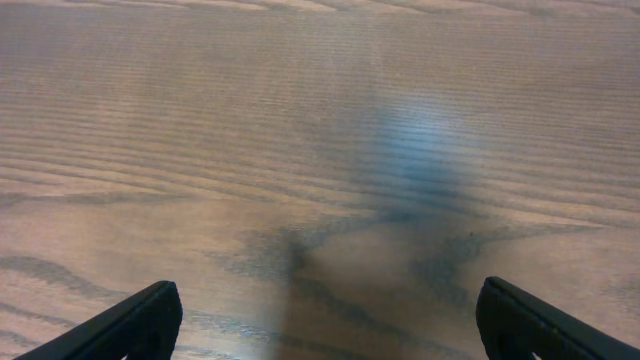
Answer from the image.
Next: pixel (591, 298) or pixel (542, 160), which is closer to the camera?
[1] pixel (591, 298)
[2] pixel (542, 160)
1
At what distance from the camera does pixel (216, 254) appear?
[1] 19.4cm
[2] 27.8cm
1
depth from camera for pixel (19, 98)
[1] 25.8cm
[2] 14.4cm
1
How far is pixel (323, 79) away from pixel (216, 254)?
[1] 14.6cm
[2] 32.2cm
1
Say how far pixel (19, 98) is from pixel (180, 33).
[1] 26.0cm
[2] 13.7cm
2
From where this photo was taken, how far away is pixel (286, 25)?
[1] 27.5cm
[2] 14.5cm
1
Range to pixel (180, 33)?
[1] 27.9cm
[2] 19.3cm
1
